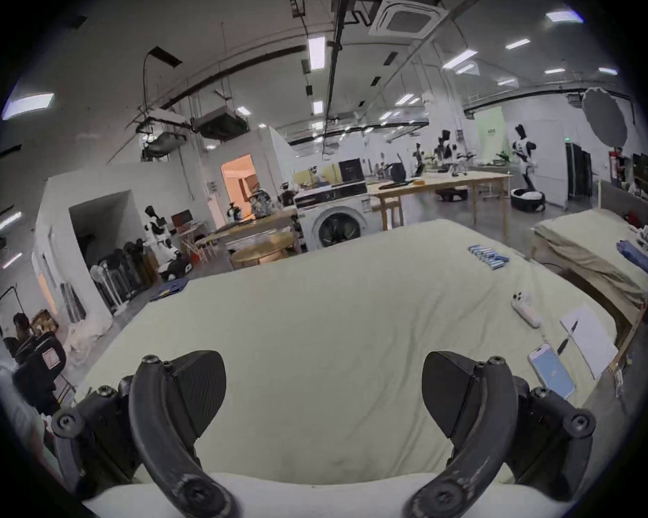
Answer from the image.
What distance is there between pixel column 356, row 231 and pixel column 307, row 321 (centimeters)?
120.5 centimeters.

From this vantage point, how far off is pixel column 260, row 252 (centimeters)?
190.6 centimeters.

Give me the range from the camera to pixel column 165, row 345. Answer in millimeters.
565 millimeters.

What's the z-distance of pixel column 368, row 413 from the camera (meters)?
0.295 meters.

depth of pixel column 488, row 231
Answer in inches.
81.8 inches.

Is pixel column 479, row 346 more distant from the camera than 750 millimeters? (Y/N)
N.

